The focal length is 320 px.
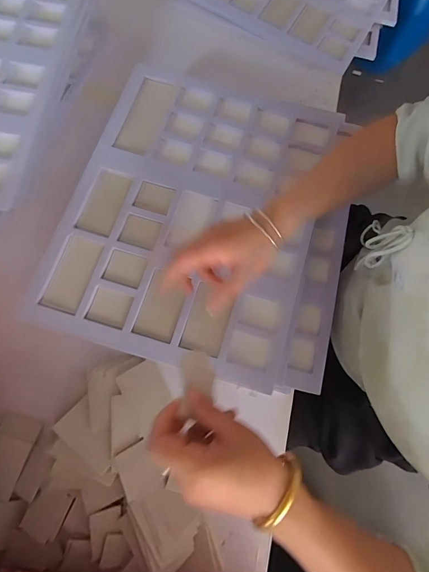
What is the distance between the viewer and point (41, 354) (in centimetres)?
57.0

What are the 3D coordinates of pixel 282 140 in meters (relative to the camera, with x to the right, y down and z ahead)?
(0.113, -0.239, 0.475)

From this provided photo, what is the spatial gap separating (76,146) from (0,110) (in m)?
0.109

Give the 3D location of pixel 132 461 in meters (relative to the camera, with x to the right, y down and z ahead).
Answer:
(-0.097, 0.216, 0.477)

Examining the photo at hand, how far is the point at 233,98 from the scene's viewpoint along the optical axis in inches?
19.33

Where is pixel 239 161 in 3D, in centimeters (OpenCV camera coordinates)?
(4.4, -20.1, 47.7)

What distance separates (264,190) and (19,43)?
1.492ft

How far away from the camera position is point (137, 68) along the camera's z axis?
502 millimetres

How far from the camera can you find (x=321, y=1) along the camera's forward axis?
53.2 centimetres

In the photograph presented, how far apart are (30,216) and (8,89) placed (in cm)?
19.4

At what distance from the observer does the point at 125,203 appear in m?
0.478

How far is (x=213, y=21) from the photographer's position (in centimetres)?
55.3

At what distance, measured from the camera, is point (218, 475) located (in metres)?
0.285

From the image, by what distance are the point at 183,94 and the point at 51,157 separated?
23.8 cm

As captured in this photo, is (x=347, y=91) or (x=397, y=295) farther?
(x=347, y=91)

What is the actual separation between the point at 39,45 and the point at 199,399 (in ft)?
1.904

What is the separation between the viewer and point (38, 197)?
0.541 metres

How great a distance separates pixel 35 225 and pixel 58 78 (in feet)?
0.790

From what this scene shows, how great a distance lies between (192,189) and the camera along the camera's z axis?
47.6 cm

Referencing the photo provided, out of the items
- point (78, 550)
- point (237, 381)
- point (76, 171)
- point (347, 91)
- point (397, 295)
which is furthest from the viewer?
point (347, 91)

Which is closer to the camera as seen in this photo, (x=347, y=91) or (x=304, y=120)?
(x=304, y=120)

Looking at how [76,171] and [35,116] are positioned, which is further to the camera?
[76,171]

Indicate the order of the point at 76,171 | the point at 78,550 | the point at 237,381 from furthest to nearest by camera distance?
the point at 76,171
the point at 78,550
the point at 237,381
